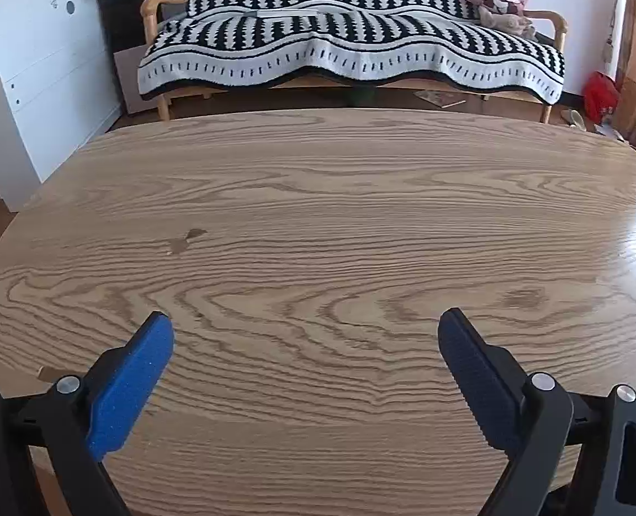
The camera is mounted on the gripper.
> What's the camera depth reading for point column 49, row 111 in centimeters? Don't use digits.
eighty-nine centimetres
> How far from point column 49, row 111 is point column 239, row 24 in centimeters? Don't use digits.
eighty centimetres
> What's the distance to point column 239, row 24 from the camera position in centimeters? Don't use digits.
ninety-three centimetres
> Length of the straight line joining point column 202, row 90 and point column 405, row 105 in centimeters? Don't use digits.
ninety-eight centimetres
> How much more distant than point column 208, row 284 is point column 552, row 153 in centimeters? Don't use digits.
fifteen centimetres
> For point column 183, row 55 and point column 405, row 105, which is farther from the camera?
point column 405, row 105
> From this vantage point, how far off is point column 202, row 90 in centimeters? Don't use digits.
one hundred one centimetres
